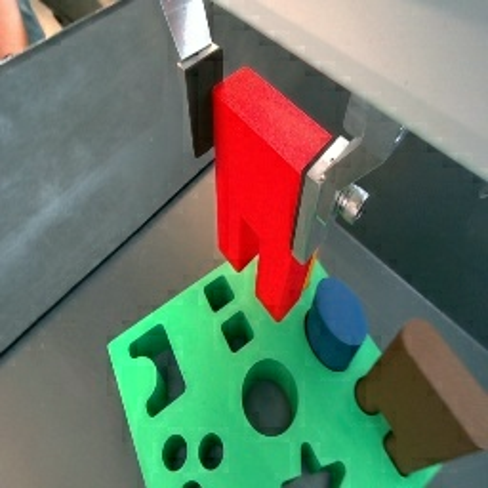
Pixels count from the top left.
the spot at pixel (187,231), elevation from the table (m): 0.000
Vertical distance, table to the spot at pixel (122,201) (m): 0.030
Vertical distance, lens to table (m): 0.336
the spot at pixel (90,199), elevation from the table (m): 0.046
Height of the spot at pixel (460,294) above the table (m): 0.030
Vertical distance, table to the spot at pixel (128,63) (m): 0.107
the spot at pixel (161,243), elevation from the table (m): 0.000
